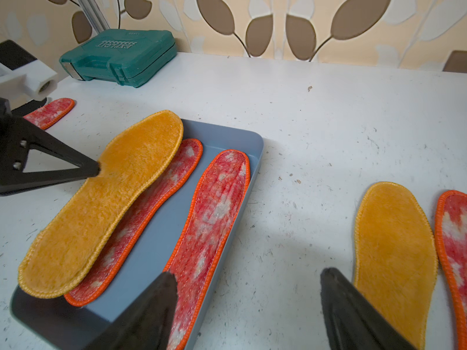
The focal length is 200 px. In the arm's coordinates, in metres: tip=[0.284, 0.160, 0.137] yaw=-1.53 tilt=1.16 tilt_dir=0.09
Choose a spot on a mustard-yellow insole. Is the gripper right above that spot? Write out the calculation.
Mustard-yellow insole: pixel (106, 206)
Going straight down, the gripper lands at: (260, 316)
Offset right in the picture: about -0.192 m
Offset up in the picture: about 0.106 m
Picture right, in the arm's axes = (cos(yaw), sin(yaw)) = (cos(-1.53), sin(-1.53)) = (0.041, -0.999)
Picture up, in the arm's axes = (-sin(yaw), cos(yaw)) = (0.999, 0.041)
Move = offset right * picture right + offset up * picture up = -0.192 * (0.041, -0.999) + 0.106 * (0.999, 0.041) = (0.098, 0.196) m
Goal = tip + move = (0.284, 0.160) + (0.098, 0.196) = (0.382, 0.356) m
Distance to move = sqrt(0.098^2 + 0.196^2) = 0.219 m
Lined up (within 0.02 m)? 0.219 >= 0.02, so no
